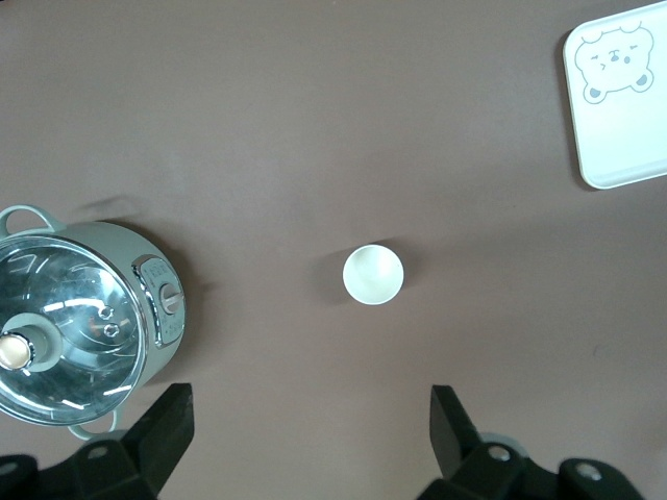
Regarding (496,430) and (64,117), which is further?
(496,430)

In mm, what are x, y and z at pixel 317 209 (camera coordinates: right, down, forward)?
(-28, -64, 584)

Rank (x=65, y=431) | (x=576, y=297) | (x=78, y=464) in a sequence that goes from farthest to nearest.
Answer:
(x=65, y=431) > (x=576, y=297) > (x=78, y=464)

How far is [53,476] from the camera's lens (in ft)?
0.342

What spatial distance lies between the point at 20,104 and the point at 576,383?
3.012ft

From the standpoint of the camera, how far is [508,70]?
546 millimetres

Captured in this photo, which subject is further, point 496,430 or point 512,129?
point 496,430

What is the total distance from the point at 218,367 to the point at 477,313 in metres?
0.406

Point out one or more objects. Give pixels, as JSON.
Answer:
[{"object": "glass lid", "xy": [73, 324]}]

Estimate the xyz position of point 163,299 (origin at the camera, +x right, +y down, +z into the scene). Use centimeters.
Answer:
(-22.0, 5.7, 51.0)

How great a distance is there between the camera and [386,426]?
636mm

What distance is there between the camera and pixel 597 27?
0.530 meters

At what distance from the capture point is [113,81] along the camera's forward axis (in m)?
0.561

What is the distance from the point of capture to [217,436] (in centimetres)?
64.7

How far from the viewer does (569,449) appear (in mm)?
635

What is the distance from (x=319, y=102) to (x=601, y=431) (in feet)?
2.172

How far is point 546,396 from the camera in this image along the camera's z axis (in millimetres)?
621

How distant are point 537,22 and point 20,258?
0.730m
